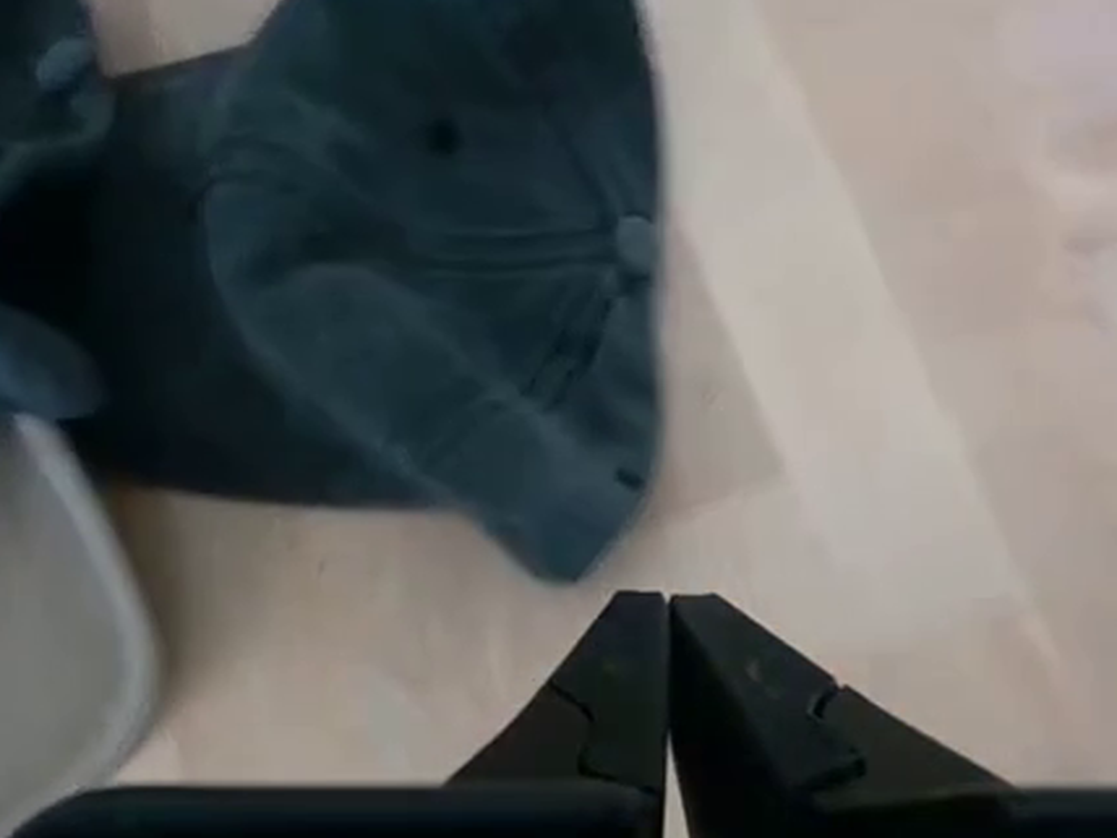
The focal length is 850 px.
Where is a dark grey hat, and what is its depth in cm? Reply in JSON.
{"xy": [364, 330], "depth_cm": 20.0}
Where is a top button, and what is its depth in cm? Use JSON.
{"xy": [638, 231], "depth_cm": 23.3}
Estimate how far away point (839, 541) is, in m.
0.224
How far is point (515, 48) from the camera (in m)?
0.227
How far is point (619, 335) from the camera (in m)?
0.227
